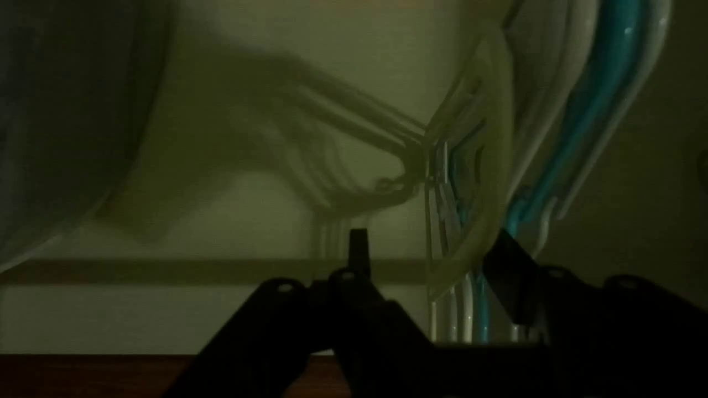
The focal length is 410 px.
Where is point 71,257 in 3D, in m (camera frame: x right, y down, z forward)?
(-0.367, 0.072, 0.524)

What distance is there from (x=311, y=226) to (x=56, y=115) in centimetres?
29.5

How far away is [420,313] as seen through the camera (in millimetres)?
549

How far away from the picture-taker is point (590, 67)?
0.385 ft

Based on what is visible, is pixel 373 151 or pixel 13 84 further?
pixel 373 151

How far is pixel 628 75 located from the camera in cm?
11.6

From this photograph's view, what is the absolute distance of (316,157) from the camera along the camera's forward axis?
21.04 inches

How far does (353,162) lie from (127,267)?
1.067 ft

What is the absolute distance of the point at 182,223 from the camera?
0.530 meters

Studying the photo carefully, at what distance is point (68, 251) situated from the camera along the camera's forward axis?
0.523m

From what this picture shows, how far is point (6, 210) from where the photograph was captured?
1.133 feet

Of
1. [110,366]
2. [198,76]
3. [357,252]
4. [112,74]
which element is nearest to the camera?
[357,252]

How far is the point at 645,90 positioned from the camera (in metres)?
0.534

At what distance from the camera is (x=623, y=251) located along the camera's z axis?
545mm

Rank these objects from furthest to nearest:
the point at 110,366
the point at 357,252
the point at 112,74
the point at 112,74, the point at 110,366, the point at 357,252

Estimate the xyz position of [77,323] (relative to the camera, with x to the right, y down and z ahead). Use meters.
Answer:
(-0.364, 0.159, 0.530)

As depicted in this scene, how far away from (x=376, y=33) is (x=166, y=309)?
45.5 cm

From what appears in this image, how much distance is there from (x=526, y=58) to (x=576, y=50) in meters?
0.023

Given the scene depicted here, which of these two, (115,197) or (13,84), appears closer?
(13,84)

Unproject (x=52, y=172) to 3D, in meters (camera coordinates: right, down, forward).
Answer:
(-0.287, -0.027, 0.383)

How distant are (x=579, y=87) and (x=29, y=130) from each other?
1.364ft

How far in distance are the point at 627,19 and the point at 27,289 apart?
0.667 metres

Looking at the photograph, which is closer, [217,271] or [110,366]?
[110,366]
